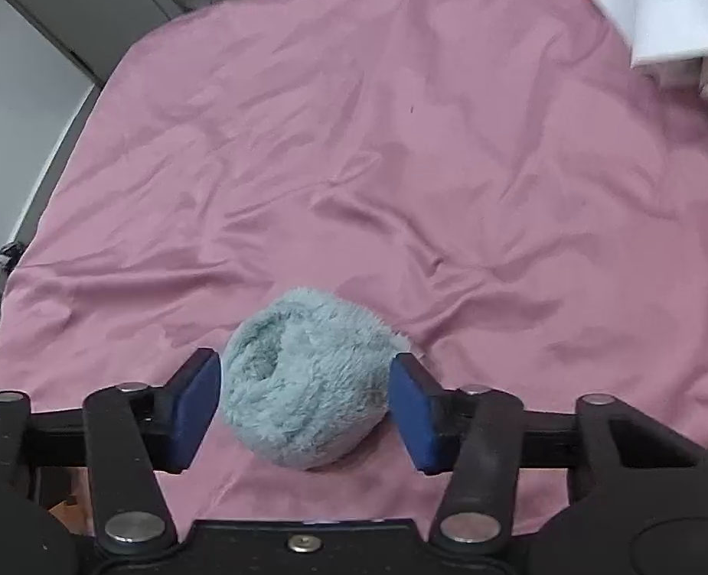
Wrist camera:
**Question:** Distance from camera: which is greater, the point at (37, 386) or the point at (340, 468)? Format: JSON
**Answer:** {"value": "point at (37, 386)"}

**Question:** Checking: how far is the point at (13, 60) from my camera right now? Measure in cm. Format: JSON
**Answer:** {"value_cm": 129.7}

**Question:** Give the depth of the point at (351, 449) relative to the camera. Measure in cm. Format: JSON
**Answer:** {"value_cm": 27.9}

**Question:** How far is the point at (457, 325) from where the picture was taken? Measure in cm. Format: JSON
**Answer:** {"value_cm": 28.0}

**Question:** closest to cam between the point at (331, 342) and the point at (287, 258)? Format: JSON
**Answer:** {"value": "point at (331, 342)"}

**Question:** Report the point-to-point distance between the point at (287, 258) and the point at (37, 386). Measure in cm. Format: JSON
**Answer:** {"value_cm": 25.8}

